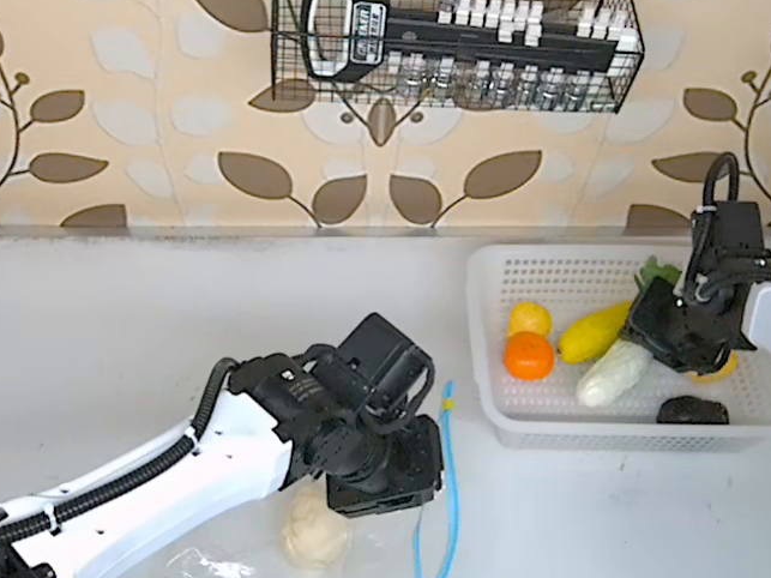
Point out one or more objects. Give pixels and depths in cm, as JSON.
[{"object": "clear zip bag blue zipper", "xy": [301, 558], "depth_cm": 89.3}, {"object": "beige potato toy", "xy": [315, 536], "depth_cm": 88.4}, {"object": "small yellow lemon toy", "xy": [528, 317], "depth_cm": 107.8}, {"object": "dark eggplant toy", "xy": [682, 409], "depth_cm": 98.3}, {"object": "black tool in wire basket", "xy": [350, 30], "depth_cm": 85.9}, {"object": "orange toy fruit", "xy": [526, 355], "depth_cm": 105.0}]
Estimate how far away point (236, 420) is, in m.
0.56
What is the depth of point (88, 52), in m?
1.04
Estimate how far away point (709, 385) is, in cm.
104.1
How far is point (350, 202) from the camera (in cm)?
122.8
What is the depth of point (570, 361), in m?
1.07
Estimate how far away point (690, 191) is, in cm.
120.0
